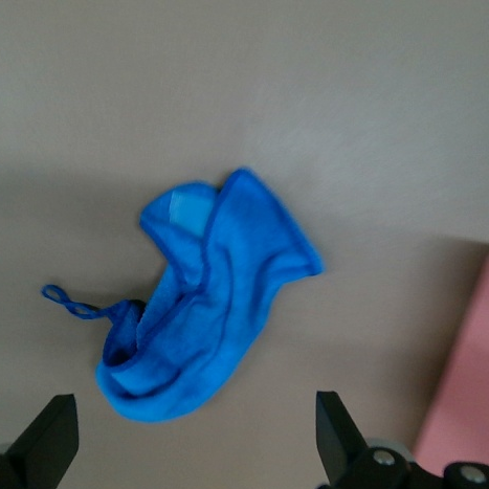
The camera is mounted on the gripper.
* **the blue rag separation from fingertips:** 5.2 in
